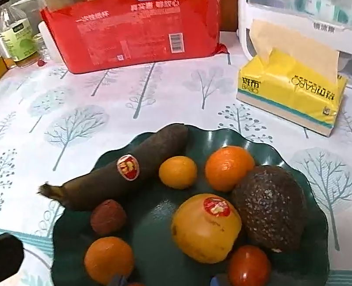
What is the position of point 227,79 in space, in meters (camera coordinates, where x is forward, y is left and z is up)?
(0.405, -0.079, 0.101)

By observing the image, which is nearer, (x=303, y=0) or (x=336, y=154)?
(x=336, y=154)

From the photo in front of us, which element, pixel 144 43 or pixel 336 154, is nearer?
pixel 336 154

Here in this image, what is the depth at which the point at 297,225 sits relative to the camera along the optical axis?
178 millimetres

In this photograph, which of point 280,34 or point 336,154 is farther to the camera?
point 280,34

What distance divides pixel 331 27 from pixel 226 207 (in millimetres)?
316

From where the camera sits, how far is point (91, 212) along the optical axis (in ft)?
0.79

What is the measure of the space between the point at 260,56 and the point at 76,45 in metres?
0.30

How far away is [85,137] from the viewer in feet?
1.12

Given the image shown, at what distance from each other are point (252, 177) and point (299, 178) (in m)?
0.06

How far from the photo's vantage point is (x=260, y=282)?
0.550 ft

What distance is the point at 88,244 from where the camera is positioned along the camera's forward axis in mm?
218

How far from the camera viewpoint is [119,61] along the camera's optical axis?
0.46m

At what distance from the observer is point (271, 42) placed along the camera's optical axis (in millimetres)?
322

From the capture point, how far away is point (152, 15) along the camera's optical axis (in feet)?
1.29

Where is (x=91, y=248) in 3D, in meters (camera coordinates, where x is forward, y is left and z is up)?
(0.188, 0.066, -0.080)

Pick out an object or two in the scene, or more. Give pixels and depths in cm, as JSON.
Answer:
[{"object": "blackened banana", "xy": [119, 173], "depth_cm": 23.8}, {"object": "avocado", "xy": [270, 209], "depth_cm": 18.2}, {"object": "dark green wavy plate", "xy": [312, 283], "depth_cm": 16.2}, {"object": "dark red lychee", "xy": [106, 216], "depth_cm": 21.6}, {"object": "yellow stickered fruit", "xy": [205, 227], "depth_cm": 17.2}]

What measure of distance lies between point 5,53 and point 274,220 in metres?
0.72
